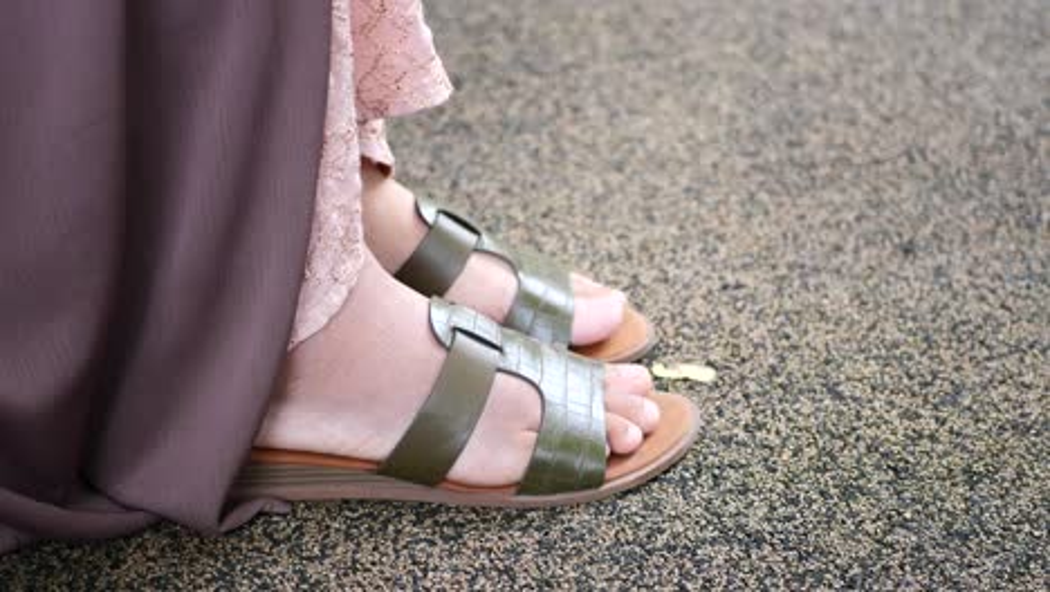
<question>Tell me how far into the scene the olive green sandal at column 456, row 420 sits, measured from the camera.
a) 62 centimetres b) 101 centimetres c) 38 centimetres</question>
<answer>b) 101 centimetres</answer>
<question>Along the viewing direction, how far away is the small yellow leaf at column 685, row 373?
a) 193 centimetres b) 113 centimetres c) 332 centimetres d) 570 centimetres</question>
<answer>b) 113 centimetres</answer>
<question>Which sits closer to the camera, pixel column 730, row 299 or pixel column 254, row 259, in this frame?
a) pixel column 254, row 259 b) pixel column 730, row 299</question>
<answer>a) pixel column 254, row 259</answer>
<question>I want to know how far pixel column 503, row 209 is from the camera.
a) 129 centimetres b) 274 centimetres c) 188 centimetres</question>
<answer>a) 129 centimetres</answer>
<question>Find the distance between pixel column 712, row 207 and the camera.
a) 129 centimetres b) 201 centimetres c) 313 centimetres</question>
<answer>a) 129 centimetres</answer>
<question>Measure pixel column 712, row 207 to pixel column 730, row 299, straight line.
a) 18 centimetres b) 11 centimetres</question>
<answer>b) 11 centimetres</answer>
<question>How long would a straight line from the small yellow leaf at column 685, row 373 to the olive green sandal at column 456, row 420 be?
a) 17 centimetres b) 35 centimetres</question>
<answer>a) 17 centimetres</answer>
<question>Between pixel column 254, row 259 and pixel column 503, row 209, how far is it?
a) 36 centimetres b) 77 centimetres</question>
<answer>a) 36 centimetres</answer>
